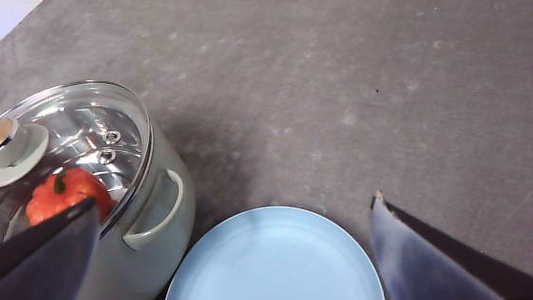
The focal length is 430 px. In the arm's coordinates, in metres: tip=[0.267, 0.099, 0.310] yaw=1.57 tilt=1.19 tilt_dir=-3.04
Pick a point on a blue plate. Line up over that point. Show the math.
Blue plate: pixel (281, 268)
Where the gripper would land: below the image
Offset right in the image ≈ -0.018 m
Offset up in the image ≈ 0.130 m
Image right, in the arm's axes = (cos(yaw), sin(yaw)) = (cos(1.57), sin(1.57)) = (0.001, 1.000)
Image up, in the arm's axes = (-sin(yaw), cos(yaw)) = (-1.000, 0.001)
Move = offset right × image right + offset up × image up = -0.018 × (0.001, 1.000) + 0.130 × (-1.000, 0.001) = (-0.130, -0.018) m
Target = tip + move = (0.267, 0.099) + (-0.130, -0.018) = (0.137, 0.081) m
Distance to move = √((-0.130)² + (-0.018)²) = 0.131 m
Lined up before moving (within 0.02 m)? 0.131 ≥ 0.02, so no
